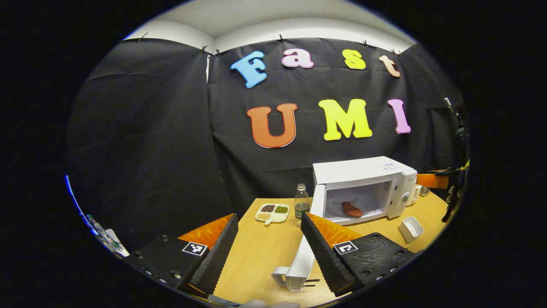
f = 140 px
Operator: Could you work out the distance between the spot at pixel (241,95) and the white microwave at (363,171)?
A: 138.0 cm
B: 80.9 cm
C: 47.5 cm
D: 235.3 cm
Robot: B
Operator: How much distance separates the camera from the bottle at (302,201)?
A: 80.3 cm
B: 45.0 cm
C: 25.2 cm
D: 143.3 cm
Robot: B
Operator: Along the viewing direction, how far away is the white microwave at (363,171)?
A: 73.3 cm
B: 135.9 cm
C: 39.5 cm
Robot: C
Operator: Give the depth of the spot at pixel (264,125) relative to the camera.
A: 468.0 cm
B: 257.0 cm
C: 141.1 cm
D: 77.5 cm
Robot: D
Operator: I want the one farther from the camera, the spot at pixel (312,206) or the spot at pixel (364,117).
A: the spot at pixel (312,206)
B: the spot at pixel (364,117)
Robot: B
Operator: The spot at pixel (179,118) or the spot at pixel (249,198): which one is farther away from the camera?
A: the spot at pixel (179,118)
B: the spot at pixel (249,198)
Robot: B
Operator: How far away from the viewer does the spot at pixel (348,239) sit?
A: 4.0 cm
B: 15.7 cm
C: 31.4 cm
D: 7.9 cm
Robot: D
